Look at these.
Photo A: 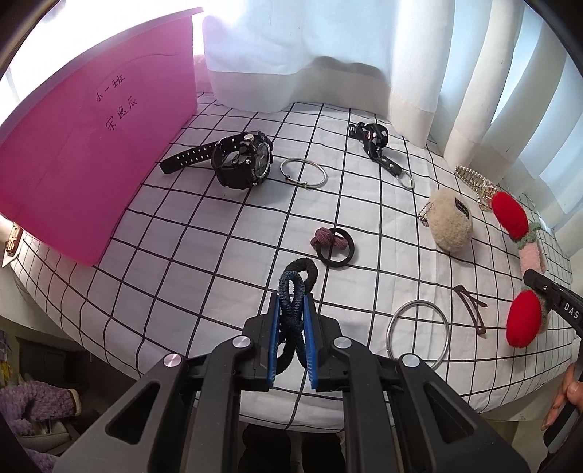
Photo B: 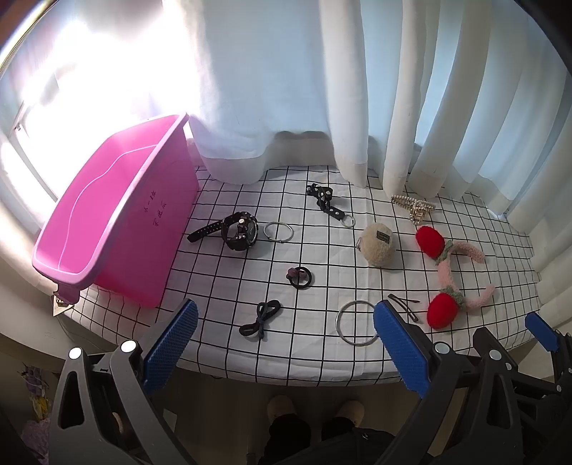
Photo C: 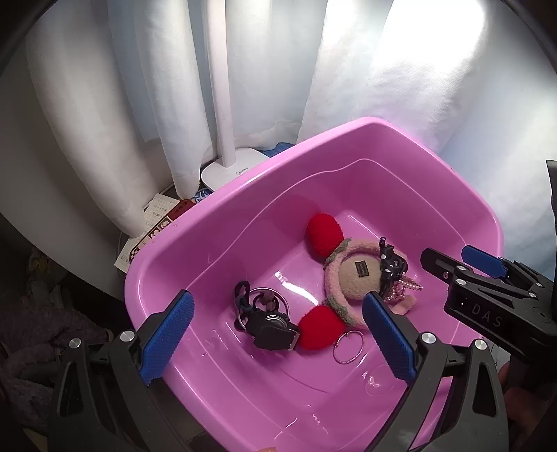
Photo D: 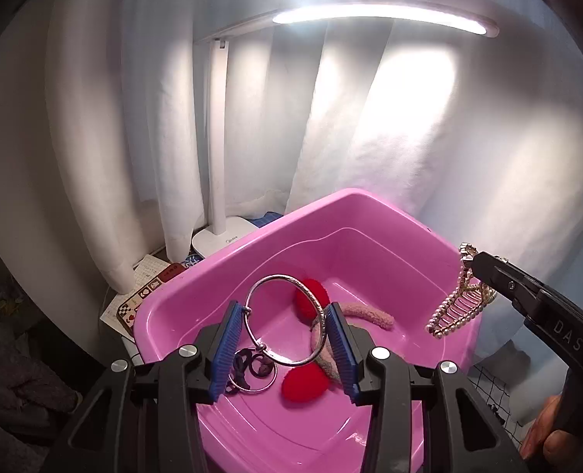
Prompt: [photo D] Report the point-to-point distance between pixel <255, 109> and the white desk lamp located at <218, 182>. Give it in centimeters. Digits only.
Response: 14.5

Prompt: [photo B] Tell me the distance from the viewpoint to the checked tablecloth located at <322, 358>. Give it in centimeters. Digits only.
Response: 28.3

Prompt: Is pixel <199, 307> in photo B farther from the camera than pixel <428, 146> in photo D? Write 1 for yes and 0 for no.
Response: 1

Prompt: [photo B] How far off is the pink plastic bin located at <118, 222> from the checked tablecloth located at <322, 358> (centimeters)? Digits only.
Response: 32.5

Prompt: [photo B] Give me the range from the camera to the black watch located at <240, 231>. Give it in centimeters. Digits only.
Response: 34.9

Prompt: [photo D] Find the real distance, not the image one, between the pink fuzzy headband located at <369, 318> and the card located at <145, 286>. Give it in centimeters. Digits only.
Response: 41.1

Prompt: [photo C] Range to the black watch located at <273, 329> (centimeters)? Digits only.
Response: 19.8

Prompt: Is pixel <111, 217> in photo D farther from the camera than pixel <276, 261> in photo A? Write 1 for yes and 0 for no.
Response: 1

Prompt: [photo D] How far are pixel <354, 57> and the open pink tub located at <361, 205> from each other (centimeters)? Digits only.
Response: 23.2

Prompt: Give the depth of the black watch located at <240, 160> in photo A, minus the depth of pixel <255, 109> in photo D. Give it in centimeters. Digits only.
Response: -16.5

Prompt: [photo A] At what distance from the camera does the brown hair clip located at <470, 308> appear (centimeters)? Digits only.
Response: 18.2

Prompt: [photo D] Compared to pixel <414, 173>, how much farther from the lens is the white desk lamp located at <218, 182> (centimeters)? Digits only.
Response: 12.6

